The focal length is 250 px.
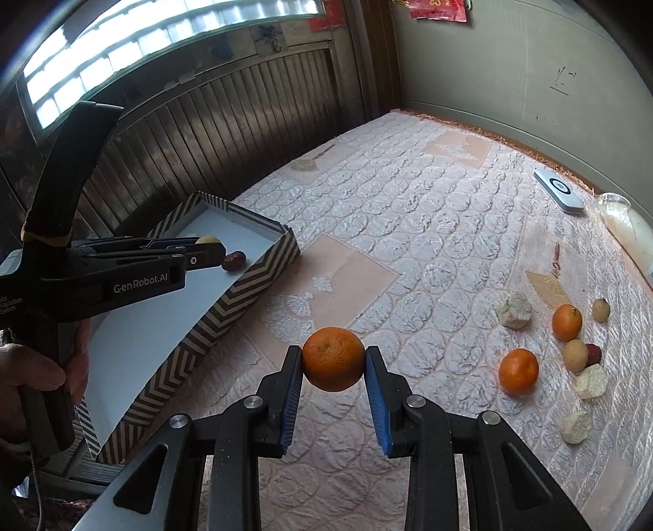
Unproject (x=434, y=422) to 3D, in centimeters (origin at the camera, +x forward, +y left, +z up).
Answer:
(6.5, -3.3, -4.1)

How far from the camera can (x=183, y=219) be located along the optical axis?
1.104 feet

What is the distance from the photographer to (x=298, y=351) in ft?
0.38

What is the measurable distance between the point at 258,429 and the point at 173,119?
47.0cm

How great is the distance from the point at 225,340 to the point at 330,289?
110 mm

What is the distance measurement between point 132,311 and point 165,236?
0.12 m

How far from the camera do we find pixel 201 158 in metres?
0.38

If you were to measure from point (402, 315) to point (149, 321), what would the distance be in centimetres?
28.4

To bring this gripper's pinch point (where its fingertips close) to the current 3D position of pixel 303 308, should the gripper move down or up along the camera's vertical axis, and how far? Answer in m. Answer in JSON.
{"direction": "up", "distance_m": 0.020}

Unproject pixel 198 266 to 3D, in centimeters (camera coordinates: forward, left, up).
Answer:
(16.3, 9.3, 1.7)

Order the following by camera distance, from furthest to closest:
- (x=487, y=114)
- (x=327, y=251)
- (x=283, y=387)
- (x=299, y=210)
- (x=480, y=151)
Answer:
(x=487, y=114), (x=480, y=151), (x=299, y=210), (x=327, y=251), (x=283, y=387)

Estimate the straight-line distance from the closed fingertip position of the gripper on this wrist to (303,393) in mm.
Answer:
68

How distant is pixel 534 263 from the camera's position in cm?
20.1

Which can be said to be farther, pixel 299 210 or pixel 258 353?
pixel 299 210

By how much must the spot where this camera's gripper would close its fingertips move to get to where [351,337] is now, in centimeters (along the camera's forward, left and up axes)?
(-1.1, -1.0, 1.4)

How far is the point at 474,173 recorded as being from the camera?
29.8cm

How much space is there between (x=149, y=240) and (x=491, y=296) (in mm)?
295

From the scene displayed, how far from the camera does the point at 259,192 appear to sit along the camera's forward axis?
0.35m

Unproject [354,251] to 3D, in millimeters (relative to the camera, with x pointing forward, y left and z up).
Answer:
(249, -26, 38)

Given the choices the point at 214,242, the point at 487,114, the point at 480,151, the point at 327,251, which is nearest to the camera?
the point at 214,242

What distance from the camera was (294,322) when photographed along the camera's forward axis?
216 millimetres

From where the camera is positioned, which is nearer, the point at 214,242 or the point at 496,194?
the point at 214,242

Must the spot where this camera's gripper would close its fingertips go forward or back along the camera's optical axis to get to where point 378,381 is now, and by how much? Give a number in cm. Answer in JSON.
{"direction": "back", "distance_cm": 3.9}

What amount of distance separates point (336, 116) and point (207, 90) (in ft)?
1.15

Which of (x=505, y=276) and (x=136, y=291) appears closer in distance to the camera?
(x=136, y=291)

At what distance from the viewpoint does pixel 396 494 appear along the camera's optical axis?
0.406 ft

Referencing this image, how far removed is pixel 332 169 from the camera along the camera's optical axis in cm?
35.2
